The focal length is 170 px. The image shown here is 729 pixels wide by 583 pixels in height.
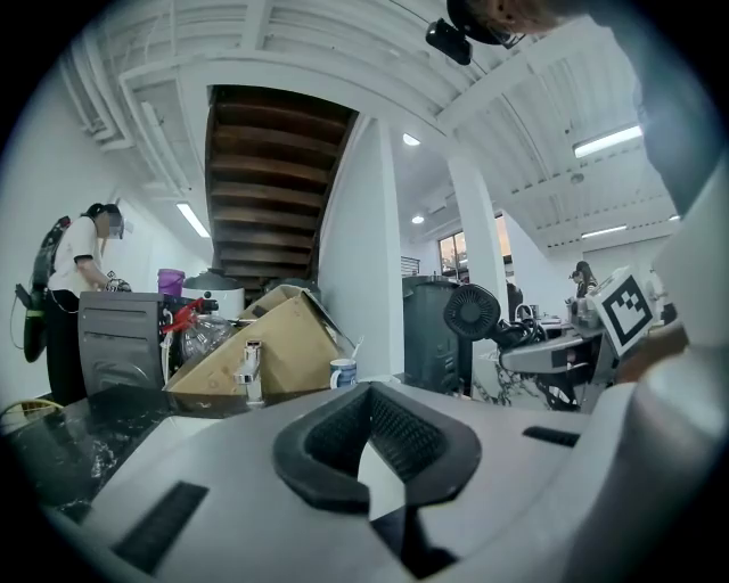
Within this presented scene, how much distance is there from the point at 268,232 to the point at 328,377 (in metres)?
2.006

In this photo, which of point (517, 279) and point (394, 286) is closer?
point (394, 286)

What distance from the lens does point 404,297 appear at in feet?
3.697

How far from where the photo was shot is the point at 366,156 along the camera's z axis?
1.219m

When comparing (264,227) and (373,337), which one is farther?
(264,227)

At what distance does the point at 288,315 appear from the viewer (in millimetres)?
431

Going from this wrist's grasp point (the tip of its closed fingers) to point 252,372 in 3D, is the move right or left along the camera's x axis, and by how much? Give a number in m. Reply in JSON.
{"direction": "left", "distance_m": 0.243}

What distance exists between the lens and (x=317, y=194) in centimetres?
171.4

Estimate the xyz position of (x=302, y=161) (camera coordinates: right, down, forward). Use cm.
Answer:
(-63.0, -128.1, 138.2)

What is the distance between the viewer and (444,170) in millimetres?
3675

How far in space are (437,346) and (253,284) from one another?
2.440 m

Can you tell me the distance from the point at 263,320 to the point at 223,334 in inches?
13.62

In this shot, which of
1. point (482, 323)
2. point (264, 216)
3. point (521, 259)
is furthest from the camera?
point (521, 259)

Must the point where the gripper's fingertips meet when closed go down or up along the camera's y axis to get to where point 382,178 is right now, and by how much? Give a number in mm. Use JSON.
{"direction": "up", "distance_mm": 789}

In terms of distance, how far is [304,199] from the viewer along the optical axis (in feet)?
5.414

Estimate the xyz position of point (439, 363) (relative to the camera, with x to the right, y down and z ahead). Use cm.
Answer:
(47.7, 47.7, 103.9)

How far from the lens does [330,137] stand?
49.86 inches

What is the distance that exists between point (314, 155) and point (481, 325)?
1.870 meters

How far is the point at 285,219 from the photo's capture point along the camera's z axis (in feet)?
5.779

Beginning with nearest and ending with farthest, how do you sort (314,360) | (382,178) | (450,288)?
(314,360) < (382,178) < (450,288)

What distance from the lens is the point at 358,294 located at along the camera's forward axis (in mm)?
1223

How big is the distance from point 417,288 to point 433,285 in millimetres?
129

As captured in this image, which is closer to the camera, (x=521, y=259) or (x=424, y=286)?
(x=424, y=286)

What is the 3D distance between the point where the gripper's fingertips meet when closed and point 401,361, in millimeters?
857

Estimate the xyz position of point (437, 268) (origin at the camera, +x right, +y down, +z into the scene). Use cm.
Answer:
(276.4, -92.5, 636.7)

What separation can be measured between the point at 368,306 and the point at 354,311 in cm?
21.7

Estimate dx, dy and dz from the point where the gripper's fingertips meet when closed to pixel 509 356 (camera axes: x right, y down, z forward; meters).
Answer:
(0.152, 0.020, 0.043)
